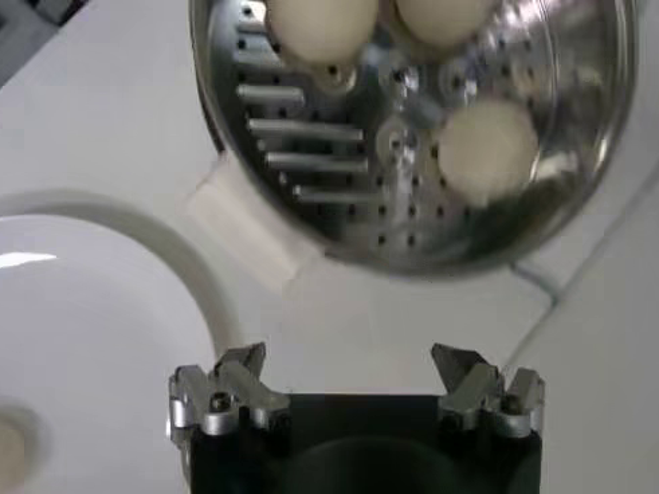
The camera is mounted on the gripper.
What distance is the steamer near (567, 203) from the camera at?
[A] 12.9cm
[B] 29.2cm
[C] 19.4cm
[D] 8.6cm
B
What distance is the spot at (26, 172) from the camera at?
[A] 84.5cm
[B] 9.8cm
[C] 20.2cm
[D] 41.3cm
D
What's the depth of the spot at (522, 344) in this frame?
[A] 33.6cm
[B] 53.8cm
B
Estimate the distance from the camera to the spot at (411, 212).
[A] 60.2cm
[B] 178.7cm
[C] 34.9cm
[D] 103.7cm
C
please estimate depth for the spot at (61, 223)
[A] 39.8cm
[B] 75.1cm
A
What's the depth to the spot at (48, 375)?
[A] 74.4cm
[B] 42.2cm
B
